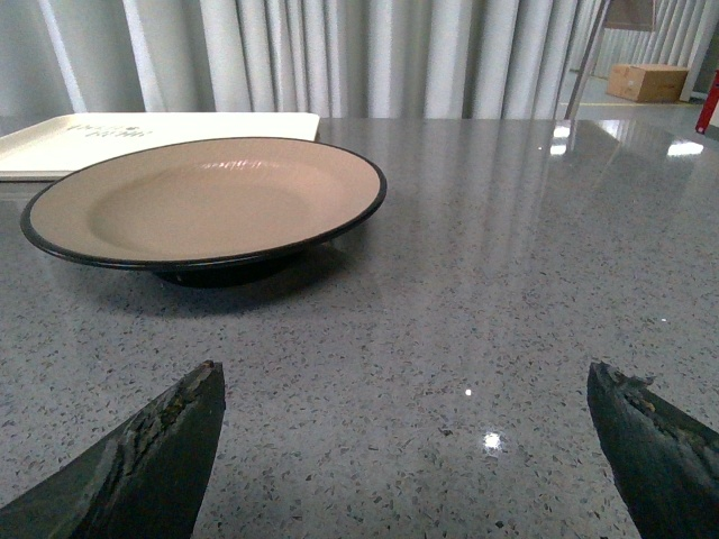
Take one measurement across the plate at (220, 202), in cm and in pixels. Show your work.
Actual size ≈ 21.4 cm
Edges: (21, 223), (385, 186)
Size in pixels = √((385 - 21)² + (223 - 186)²) = 366 px
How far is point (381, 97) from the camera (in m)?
0.703
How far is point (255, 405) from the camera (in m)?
0.198
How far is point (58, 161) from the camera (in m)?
0.502
